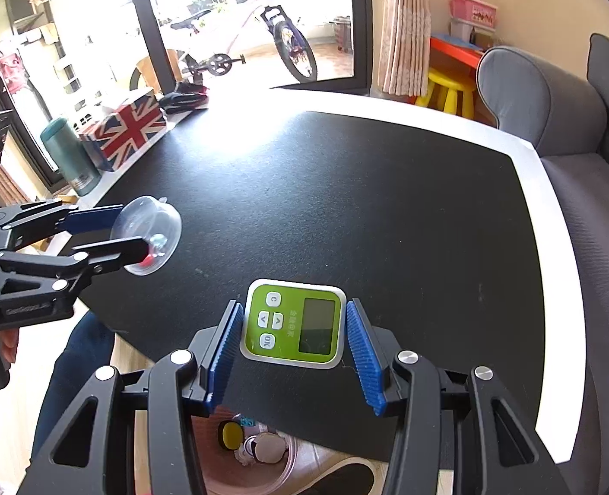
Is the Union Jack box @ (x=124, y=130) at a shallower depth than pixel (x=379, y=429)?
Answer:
No
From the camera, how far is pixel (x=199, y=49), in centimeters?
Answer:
117.3
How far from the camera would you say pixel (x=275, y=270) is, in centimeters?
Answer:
24.7
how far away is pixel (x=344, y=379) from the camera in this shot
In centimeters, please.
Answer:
18.5
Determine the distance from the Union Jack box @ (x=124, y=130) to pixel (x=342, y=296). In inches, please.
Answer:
19.7
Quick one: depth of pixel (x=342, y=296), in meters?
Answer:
0.121
